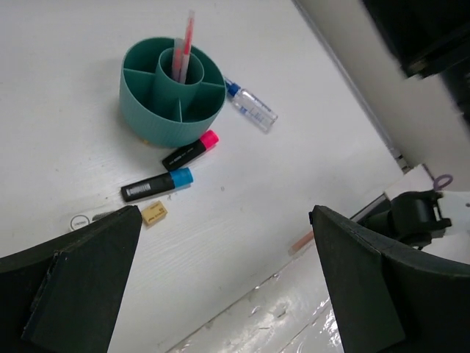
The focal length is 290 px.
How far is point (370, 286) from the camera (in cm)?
8.5
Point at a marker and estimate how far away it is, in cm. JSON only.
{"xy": [188, 152], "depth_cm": 45.7}
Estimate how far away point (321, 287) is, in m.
0.48
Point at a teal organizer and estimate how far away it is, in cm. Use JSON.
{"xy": [169, 112], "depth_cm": 41.5}
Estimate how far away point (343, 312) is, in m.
0.11
